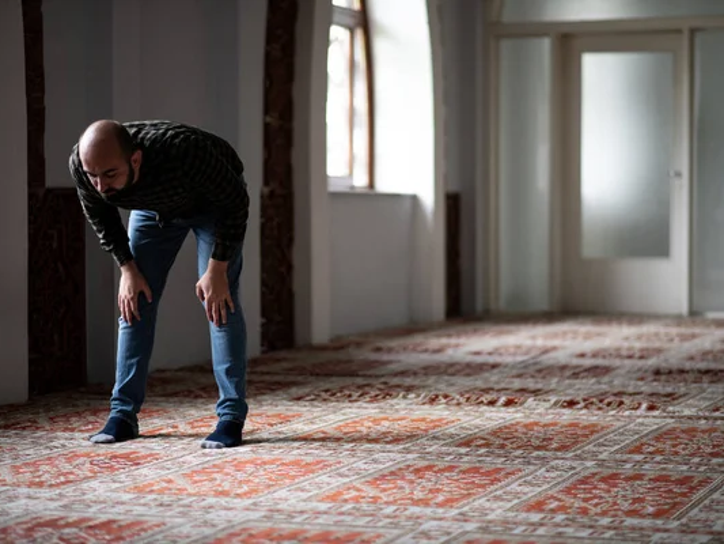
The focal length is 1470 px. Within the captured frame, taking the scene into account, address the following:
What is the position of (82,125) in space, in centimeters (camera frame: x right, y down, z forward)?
(-127, -66, 664)

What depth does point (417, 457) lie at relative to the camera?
4.55m

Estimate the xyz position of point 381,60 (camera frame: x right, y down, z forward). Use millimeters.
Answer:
(136, -1513, 10500)

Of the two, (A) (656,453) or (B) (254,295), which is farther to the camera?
(B) (254,295)

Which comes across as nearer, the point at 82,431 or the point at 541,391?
the point at 82,431

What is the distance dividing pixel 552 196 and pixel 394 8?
2.14 m

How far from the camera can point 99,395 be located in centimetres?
629

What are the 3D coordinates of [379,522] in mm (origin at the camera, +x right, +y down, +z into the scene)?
(43, 607, 3549)

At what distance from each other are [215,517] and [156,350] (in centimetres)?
373

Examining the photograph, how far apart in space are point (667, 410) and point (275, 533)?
104 inches

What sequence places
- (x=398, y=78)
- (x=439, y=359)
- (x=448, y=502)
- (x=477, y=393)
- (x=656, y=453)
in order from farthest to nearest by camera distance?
(x=398, y=78)
(x=439, y=359)
(x=477, y=393)
(x=656, y=453)
(x=448, y=502)

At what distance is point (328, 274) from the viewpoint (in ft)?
29.2

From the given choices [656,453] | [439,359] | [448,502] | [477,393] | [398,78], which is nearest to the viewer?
[448,502]

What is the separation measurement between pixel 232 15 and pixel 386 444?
352cm

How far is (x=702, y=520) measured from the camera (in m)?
3.58

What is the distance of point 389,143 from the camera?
1060cm

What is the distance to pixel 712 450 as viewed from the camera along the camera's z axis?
4.67 m

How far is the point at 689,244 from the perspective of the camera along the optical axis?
11.2 m

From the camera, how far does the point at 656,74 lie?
36.9 ft

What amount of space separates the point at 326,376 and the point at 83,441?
2246 mm

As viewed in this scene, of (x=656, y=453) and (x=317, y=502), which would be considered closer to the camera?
(x=317, y=502)

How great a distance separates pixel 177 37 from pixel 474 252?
4.64 metres

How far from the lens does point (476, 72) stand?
11.4 meters
